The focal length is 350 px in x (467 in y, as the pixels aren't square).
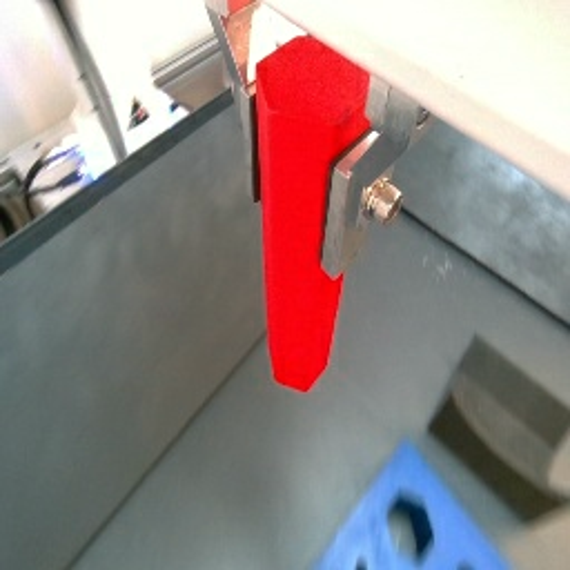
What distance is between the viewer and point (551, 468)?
1.254ft

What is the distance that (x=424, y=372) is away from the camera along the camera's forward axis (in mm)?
444

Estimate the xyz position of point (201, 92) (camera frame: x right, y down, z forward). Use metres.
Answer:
(-0.210, -0.402, 0.952)

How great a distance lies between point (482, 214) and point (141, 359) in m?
0.492

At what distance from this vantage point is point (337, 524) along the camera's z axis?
0.364m

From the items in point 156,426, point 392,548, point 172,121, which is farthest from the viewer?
point 172,121

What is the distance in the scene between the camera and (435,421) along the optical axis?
0.390 m

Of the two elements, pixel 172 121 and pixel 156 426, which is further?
pixel 172 121

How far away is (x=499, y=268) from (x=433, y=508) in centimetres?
30.9

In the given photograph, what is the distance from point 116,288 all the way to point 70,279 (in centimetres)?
4.3

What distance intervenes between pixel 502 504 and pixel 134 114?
1.959 feet

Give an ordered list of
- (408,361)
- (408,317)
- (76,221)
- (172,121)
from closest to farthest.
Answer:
(76,221), (408,361), (408,317), (172,121)

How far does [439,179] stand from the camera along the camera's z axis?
1.783ft

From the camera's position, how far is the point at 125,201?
369mm

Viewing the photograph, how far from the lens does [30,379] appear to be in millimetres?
323

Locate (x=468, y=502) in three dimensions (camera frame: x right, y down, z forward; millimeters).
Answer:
(206, 174, 373)

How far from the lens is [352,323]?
0.478 metres

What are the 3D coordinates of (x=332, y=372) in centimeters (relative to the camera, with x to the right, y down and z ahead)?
(6.9, 8.2, 44.4)

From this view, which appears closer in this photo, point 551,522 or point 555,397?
point 551,522

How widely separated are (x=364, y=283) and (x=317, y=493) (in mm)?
232

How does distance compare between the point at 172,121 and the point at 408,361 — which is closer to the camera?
the point at 408,361

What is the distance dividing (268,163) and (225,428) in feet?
1.062

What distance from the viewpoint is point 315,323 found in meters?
0.188
